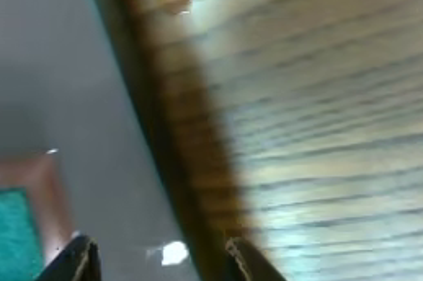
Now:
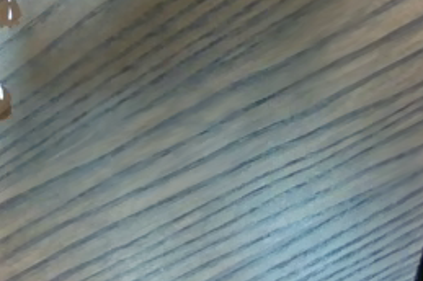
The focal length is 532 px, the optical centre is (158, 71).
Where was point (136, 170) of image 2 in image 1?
out of view
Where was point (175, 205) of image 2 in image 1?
out of view
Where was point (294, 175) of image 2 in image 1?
out of view
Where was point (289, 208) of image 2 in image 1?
out of view
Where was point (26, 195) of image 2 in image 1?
out of view
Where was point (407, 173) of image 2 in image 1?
out of view
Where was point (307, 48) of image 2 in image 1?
out of view
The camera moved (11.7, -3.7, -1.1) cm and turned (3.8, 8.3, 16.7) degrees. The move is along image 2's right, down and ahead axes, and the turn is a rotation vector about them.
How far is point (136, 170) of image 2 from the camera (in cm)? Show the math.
In image 1: out of view, so can't triangulate
Estimated depth ≈ 18.5 cm
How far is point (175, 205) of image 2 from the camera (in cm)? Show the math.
In image 1: out of view, so can't triangulate
Estimated depth ≈ 18.9 cm
